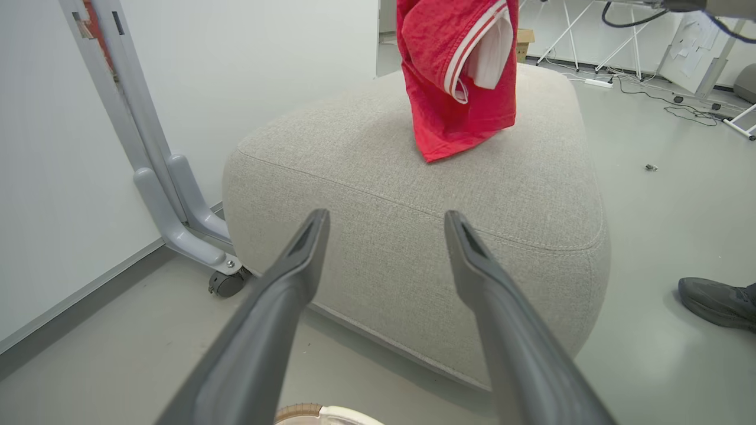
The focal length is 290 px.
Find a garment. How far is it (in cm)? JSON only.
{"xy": [455, 33], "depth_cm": 29.5}
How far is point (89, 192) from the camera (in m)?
0.474
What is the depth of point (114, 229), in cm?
52.5
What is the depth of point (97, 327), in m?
0.514
